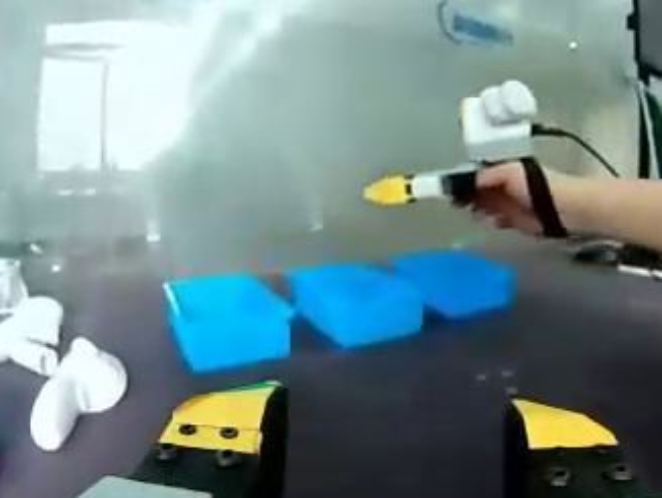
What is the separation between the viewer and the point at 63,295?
640 millimetres

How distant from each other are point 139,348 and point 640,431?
53.7 cm

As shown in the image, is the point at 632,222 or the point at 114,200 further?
the point at 114,200

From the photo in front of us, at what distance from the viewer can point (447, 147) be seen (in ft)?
2.88

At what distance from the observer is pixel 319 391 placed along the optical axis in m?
0.41

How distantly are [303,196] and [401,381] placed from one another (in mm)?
438

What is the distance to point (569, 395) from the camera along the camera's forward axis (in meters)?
0.35

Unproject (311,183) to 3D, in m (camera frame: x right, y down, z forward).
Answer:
(-0.036, -0.118, 0.782)

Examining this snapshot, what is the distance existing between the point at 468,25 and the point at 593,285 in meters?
0.63

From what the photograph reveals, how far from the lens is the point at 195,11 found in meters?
0.65

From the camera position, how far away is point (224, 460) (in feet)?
0.25

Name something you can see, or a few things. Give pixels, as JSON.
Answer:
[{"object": "frosted glass wall", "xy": [348, 47]}]

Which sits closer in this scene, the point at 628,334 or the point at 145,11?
the point at 628,334

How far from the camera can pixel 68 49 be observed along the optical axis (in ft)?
1.89

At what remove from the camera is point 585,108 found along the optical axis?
103.5cm

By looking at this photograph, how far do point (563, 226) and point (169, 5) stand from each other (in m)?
0.70

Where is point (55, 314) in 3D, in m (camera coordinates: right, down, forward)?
(-0.334, 0.082, 0.438)
